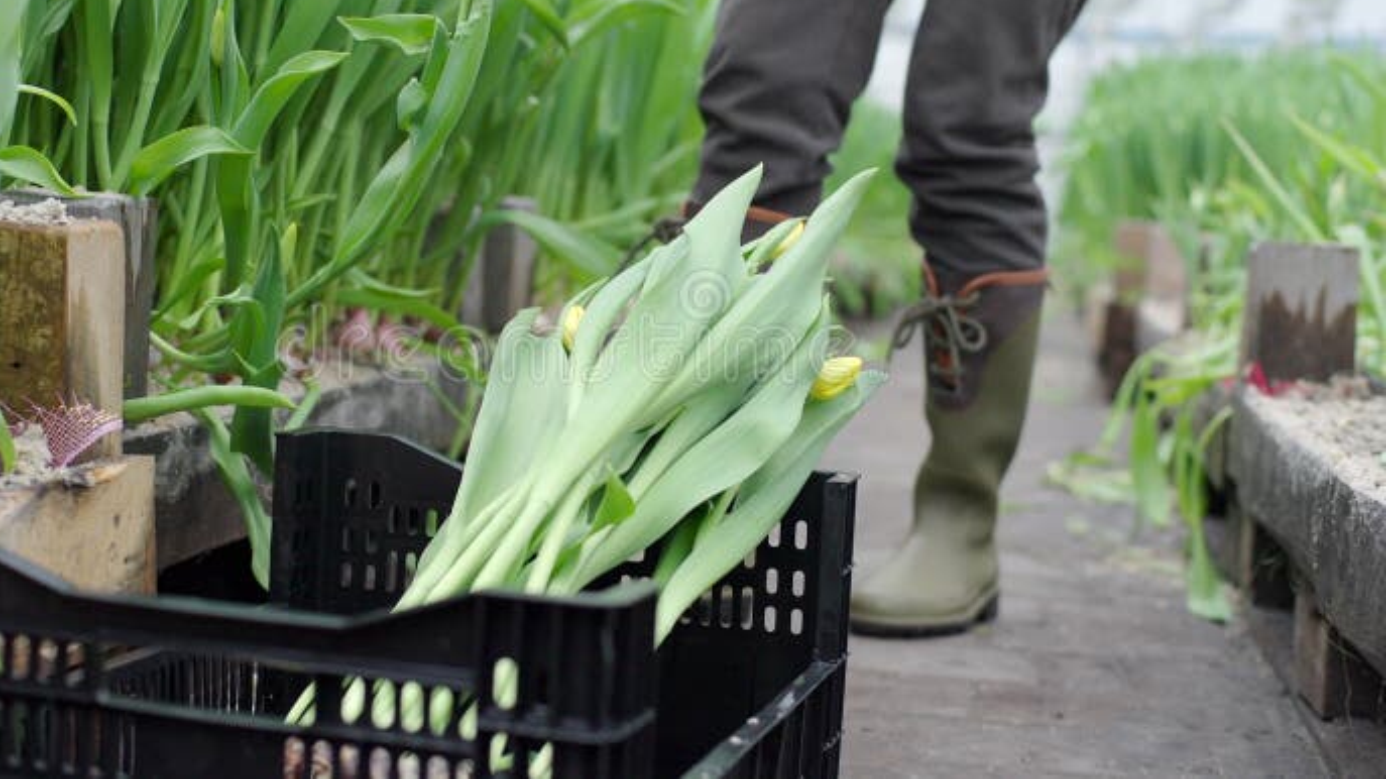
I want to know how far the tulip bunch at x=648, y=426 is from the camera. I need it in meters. 1.647m from the camera.
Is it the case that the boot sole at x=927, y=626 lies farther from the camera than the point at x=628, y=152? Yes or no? no
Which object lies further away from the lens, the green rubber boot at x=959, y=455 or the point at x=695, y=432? The green rubber boot at x=959, y=455 is further.
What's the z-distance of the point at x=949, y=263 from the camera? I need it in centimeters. 230.0cm or so.
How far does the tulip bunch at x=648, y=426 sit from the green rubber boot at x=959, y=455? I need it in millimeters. Roughly 726mm.
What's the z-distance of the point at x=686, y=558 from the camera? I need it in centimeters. Roughly 164.1cm from the viewpoint.
